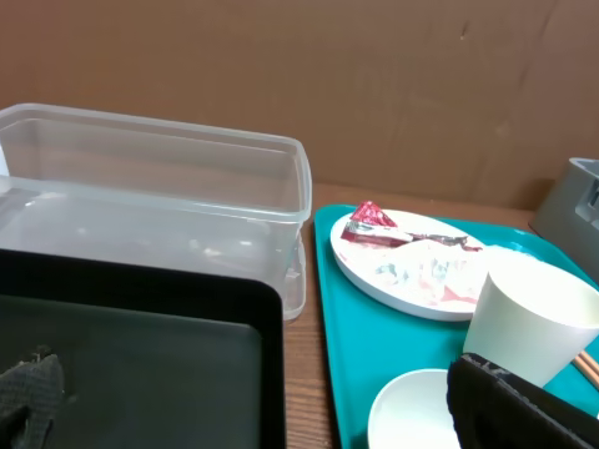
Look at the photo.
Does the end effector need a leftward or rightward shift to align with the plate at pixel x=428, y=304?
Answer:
Going by the photo, right.
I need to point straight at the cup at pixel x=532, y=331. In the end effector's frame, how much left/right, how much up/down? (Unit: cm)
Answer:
Shift 18.1cm right and 10.6cm down.
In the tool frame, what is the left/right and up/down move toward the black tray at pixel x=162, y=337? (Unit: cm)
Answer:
You'd move 7.3cm left and 14.4cm down.
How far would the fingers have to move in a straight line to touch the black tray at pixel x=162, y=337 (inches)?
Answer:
Around 9.3in, I'd say.
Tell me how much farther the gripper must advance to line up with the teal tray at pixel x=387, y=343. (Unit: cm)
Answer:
19.2cm forward.
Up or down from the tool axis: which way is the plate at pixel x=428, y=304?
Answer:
Go down.
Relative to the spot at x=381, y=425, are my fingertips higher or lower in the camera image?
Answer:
In the camera image, the fingertips appear higher than the spot at x=381, y=425.
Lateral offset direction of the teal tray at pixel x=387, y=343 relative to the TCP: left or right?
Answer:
Right, that's it.
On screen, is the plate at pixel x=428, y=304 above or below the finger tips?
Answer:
In the photo, the plate at pixel x=428, y=304 is above the finger tips.
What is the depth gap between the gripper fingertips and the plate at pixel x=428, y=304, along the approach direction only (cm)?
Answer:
22.4cm along the approach axis.
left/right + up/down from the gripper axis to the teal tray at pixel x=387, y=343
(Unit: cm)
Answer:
The gripper should go 11.0cm right and 16.7cm down.
